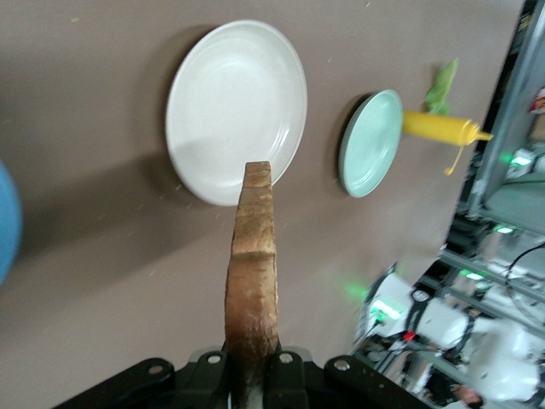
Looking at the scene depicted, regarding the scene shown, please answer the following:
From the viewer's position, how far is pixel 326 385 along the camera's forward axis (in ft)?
0.345

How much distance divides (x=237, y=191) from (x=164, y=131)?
0.377ft

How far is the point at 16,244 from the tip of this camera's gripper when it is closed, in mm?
210

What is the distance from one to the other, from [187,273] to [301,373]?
338mm

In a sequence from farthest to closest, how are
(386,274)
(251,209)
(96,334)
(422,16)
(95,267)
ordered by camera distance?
(386,274) > (422,16) > (96,334) > (95,267) > (251,209)

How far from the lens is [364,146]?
64.0cm

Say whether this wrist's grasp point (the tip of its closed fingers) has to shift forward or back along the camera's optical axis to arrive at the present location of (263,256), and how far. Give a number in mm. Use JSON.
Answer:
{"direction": "back", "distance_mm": 42}

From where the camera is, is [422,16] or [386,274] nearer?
[422,16]

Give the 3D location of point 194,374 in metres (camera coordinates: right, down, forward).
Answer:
(-0.026, 0.054, 0.107)

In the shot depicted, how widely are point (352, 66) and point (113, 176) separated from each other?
40.5 cm

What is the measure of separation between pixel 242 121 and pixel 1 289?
0.911 feet

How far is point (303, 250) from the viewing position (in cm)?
61.8

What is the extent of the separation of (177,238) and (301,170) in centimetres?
22.9

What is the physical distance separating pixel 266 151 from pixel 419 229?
36.69 inches

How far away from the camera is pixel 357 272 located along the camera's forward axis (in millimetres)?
864

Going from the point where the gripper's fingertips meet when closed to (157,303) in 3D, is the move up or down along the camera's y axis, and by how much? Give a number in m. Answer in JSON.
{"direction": "down", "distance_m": 0.055}

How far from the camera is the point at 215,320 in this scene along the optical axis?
19.62 inches

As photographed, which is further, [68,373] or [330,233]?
[330,233]

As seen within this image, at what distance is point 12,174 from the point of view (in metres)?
0.251

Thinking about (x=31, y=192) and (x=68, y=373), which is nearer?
(x=31, y=192)

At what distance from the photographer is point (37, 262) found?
0.939 ft

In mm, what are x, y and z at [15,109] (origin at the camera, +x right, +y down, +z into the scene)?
(-190, -72, 240)

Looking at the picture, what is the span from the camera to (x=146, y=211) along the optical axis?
13.68 inches

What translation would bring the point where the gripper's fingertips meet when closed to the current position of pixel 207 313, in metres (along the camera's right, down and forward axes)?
(-0.088, 0.091, 0.314)

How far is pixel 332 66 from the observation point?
49.2 centimetres

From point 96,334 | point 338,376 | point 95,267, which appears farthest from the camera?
point 96,334

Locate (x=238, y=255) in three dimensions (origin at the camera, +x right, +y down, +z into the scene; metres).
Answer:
(-0.014, 0.018, 0.123)
